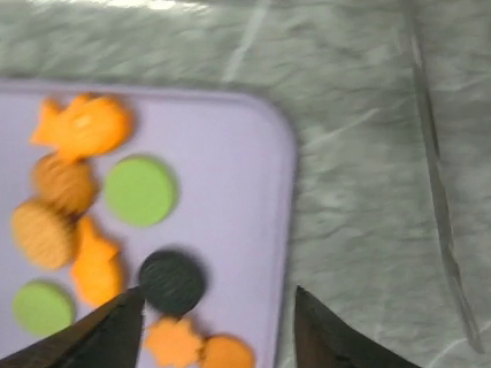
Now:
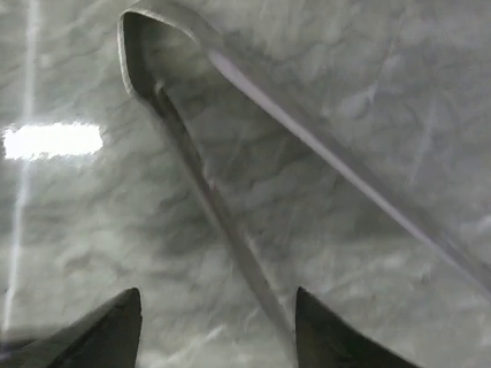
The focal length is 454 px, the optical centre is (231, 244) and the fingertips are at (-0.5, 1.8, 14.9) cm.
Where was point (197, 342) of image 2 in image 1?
[354, 121]
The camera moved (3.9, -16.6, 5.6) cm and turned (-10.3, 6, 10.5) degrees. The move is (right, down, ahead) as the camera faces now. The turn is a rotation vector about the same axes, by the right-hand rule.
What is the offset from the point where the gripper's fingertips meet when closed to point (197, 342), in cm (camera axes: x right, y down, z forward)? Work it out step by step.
Same point in image 1: (354, 121)
Lens distortion: small
Without the rotation = (354, 121) rotated by (10.3, -6, -10.5) degrees = (278, 14)
Shift in y = 14 - 342 = -328 px
Pixels from centre = 14 - 244 = -230 px
Depth = (focal length × move down - pixels from centre × move ahead) / shift = (454 × (-16.6) - (-230) × 5.6) / (-328) = (-7536.4 - (-1288)) / (-328) = -6248.4 / (-328) = 19.0 cm
Right of the camera = (x - centre x) × depth / focal length = (197 - 231) × 19.0 / 454 = -1.4 cm
Down from the camera = (y - centre y) × depth / focal length = (342 - 244) × 19.0 / 454 = 4.1 cm
From the fingertips = (right, down, depth) - fingertips = (-1.4, 4.1, 19.0) - (-0.5, 1.8, 14.9) = (-0.9, 2.3, 4.1) cm
Between the fingers? no
